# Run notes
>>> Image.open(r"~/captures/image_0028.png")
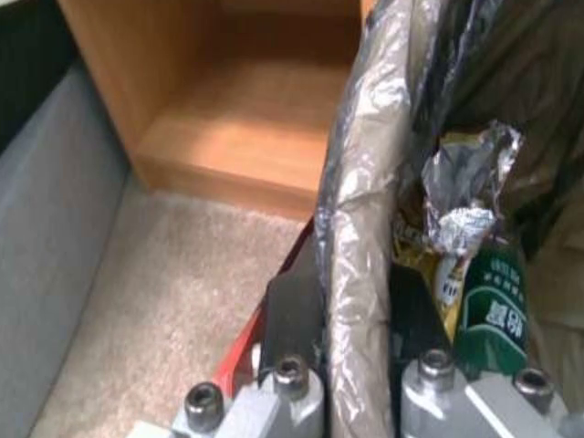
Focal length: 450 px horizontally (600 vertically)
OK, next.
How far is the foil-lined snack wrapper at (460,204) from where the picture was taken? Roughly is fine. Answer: Approximately 18 cm.
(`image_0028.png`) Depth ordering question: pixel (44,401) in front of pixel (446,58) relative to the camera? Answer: No.
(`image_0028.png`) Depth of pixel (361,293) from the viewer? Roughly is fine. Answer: Approximately 10 cm.
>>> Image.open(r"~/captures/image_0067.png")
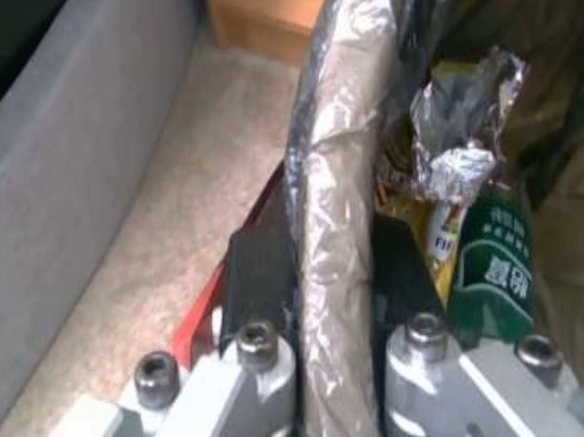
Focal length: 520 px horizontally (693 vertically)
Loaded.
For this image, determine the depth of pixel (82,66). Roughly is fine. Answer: Approximately 47 cm.
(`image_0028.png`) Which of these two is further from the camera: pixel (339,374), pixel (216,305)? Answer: Pixel (216,305).
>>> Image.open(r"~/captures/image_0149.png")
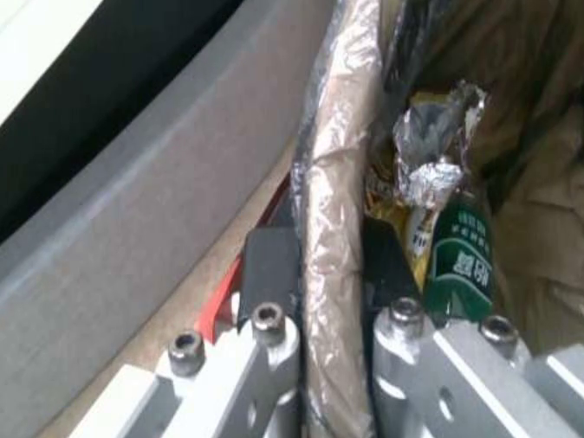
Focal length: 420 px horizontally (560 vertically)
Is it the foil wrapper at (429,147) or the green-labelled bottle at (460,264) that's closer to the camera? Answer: The foil wrapper.
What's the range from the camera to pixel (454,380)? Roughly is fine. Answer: Approximately 8 cm.
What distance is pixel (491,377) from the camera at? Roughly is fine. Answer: Approximately 7 cm.
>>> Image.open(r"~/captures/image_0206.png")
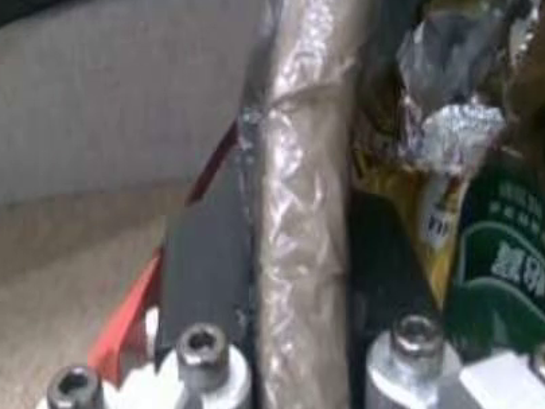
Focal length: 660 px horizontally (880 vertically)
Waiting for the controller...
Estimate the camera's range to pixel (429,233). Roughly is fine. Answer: Approximately 20 cm.
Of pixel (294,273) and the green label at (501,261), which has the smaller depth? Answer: Pixel (294,273).
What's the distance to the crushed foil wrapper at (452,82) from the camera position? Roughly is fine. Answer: Approximately 19 cm.
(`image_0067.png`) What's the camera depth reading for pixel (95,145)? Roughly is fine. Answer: Approximately 51 cm.
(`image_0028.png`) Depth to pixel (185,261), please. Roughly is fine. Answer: Approximately 61 cm.
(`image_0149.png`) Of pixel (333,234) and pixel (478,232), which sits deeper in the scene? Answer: Pixel (478,232).
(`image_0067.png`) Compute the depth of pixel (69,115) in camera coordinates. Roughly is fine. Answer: Approximately 47 cm.
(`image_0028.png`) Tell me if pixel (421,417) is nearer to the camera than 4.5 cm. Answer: No.
